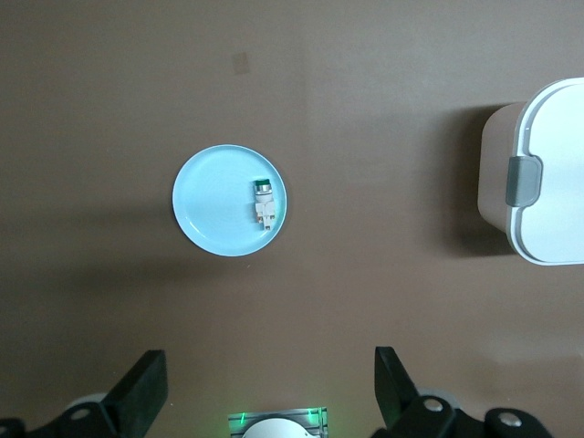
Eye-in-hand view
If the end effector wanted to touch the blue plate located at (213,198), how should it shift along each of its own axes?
0.124 m left, then 0.065 m up, then 0.427 m forward
